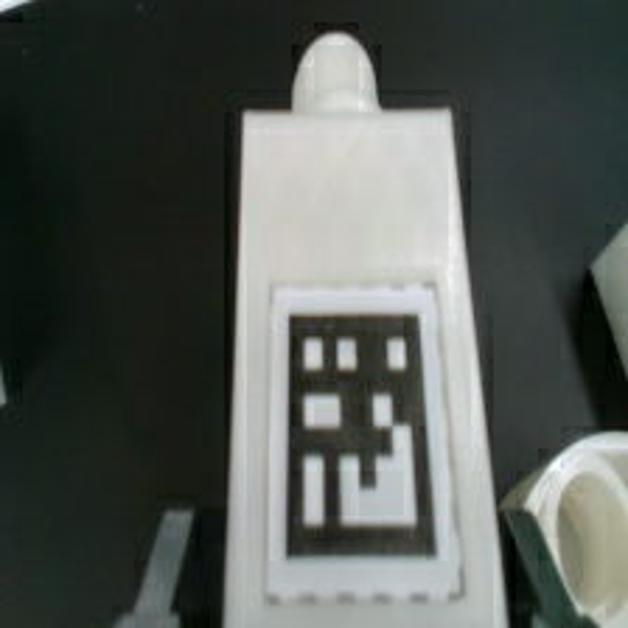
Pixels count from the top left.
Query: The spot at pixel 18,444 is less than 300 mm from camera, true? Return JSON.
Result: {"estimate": true}
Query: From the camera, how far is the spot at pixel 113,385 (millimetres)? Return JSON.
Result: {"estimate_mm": 172}
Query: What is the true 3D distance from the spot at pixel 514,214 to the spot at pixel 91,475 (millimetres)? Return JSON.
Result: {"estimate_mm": 184}
